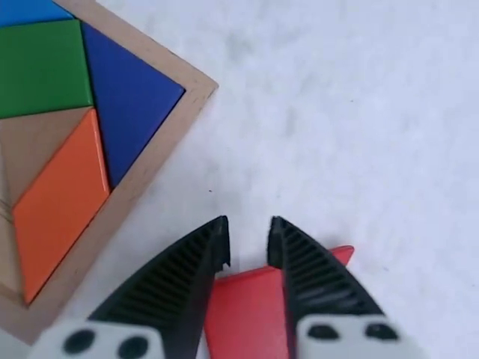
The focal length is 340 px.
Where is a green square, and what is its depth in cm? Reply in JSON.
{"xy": [43, 69], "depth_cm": 12.6}
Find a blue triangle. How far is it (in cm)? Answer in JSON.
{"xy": [135, 96], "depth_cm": 13.3}
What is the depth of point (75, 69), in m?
0.127
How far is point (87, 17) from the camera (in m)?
0.138
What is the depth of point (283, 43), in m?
0.149
